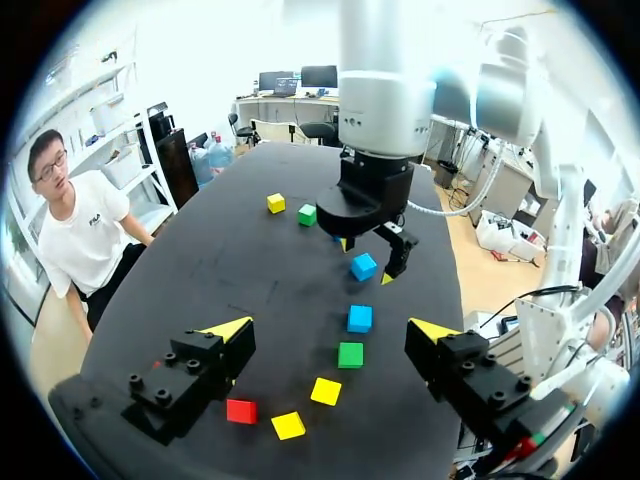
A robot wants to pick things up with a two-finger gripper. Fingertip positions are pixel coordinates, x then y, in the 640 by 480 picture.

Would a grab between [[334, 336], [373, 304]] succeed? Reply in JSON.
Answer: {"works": true}

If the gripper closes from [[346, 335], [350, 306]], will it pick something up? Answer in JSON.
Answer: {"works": true}

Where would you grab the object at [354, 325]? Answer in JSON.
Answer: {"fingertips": [[339, 320], [375, 323]]}

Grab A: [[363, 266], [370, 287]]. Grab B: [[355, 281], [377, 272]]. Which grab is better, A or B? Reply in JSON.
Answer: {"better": "B", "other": "finger_hits_object"}

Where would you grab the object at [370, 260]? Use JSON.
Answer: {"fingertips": [[347, 278], [380, 269]]}

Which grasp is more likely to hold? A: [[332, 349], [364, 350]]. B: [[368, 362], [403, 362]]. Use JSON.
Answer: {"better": "A", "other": "misses"}

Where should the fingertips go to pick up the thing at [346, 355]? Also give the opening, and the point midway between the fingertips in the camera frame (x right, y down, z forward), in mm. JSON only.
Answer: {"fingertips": [[329, 357], [367, 357]], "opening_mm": 52, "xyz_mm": [26, 154, 255]}

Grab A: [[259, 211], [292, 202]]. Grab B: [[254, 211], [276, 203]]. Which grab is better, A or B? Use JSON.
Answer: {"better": "A", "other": "finger_hits_object"}

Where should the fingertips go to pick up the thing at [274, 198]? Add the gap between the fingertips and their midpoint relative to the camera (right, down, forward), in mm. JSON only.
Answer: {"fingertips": [[265, 210], [286, 202]], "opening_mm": 54, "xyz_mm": [-122, -86, 466]}

